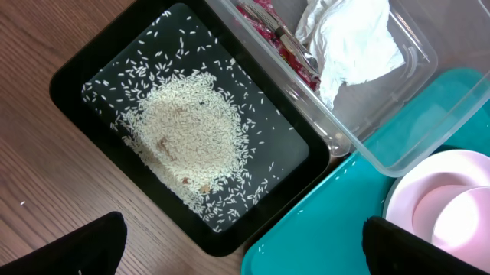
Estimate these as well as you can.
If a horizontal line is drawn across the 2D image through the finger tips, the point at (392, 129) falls above it.
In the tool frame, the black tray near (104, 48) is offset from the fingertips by 15.5 centimeters to the left, 4.2 centimeters up and 21.5 centimeters forward.
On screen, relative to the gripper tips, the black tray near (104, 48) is higher.
